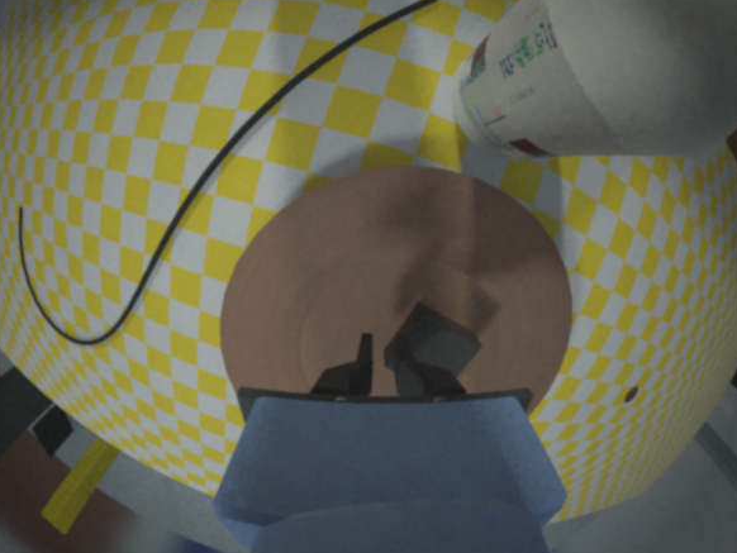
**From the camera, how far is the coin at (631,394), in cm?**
roughly 20 centimeters

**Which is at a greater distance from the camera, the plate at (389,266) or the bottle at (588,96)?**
the plate

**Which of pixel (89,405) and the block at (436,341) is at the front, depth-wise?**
the block at (436,341)

